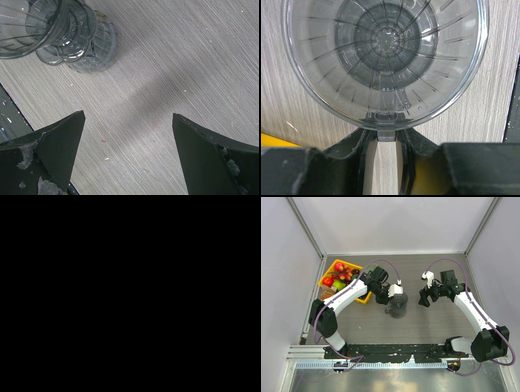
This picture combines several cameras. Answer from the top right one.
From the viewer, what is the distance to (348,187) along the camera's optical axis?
6.1 centimetres

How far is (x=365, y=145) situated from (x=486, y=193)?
0.223 ft

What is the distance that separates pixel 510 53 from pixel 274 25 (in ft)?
1.171

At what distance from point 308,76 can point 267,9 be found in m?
0.216

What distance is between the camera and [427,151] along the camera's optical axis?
7.2cm

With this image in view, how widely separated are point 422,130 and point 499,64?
0.533 ft

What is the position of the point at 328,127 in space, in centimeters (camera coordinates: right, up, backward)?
(-10.7, -5.2, -28.6)

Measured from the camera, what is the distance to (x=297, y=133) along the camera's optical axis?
287 millimetres

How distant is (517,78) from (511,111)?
5.8 centimetres

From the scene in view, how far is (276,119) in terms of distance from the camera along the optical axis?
0.280 metres

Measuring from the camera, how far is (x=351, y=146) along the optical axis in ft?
0.260

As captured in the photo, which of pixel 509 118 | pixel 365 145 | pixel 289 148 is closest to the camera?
pixel 289 148

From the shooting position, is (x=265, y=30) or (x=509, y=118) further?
(x=509, y=118)

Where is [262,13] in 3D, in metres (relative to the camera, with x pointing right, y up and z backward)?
(-0.183, 0.120, -0.235)

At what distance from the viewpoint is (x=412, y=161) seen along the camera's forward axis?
0.065 metres

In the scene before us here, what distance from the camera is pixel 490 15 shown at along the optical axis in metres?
0.242

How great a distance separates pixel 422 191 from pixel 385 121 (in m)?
0.049

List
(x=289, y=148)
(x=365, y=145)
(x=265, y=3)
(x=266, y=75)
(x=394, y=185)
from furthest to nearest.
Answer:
1. (x=394, y=185)
2. (x=266, y=75)
3. (x=265, y=3)
4. (x=365, y=145)
5. (x=289, y=148)

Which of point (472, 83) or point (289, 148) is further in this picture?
point (472, 83)

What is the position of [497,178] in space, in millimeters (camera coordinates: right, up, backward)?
(20, -15, -31)

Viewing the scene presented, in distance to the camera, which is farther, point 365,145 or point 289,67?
point 289,67

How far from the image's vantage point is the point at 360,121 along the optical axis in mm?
100

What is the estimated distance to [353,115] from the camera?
0.102 m
